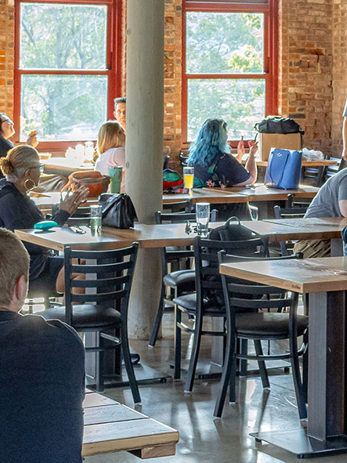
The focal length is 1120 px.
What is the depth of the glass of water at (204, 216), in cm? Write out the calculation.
Opposite edges: (202, 202), (204, 231)
Real size ≈ 17.7 cm
Size in the image = √((204 − 202)² + (231 − 202)²) = 29 px
Distance = focal length × real size / size in the image = 1120 × 17.7 / 29 = 683.6 cm
